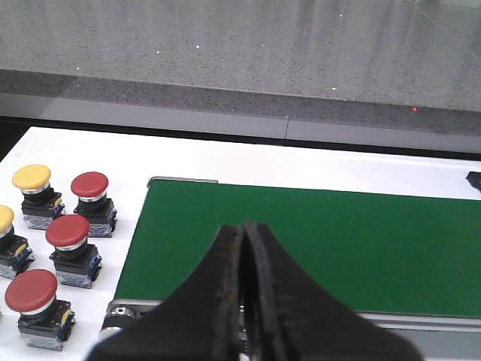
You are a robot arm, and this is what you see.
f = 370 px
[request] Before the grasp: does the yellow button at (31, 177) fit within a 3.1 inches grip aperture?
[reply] yes
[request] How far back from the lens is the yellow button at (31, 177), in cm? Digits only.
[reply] 39.9
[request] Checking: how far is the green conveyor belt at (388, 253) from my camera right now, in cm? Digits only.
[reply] 36.1
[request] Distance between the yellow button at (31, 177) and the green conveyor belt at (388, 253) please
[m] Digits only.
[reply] 0.377
